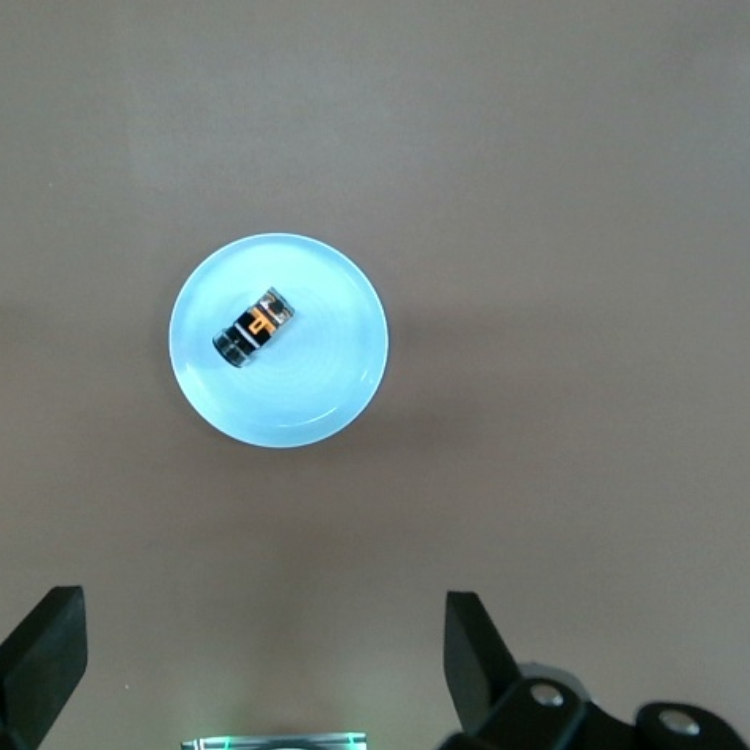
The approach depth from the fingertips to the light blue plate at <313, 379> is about 38 centimetres.
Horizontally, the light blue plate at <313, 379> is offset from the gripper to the right.
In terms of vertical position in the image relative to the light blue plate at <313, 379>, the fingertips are further down.
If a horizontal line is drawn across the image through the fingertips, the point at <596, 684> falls below it.
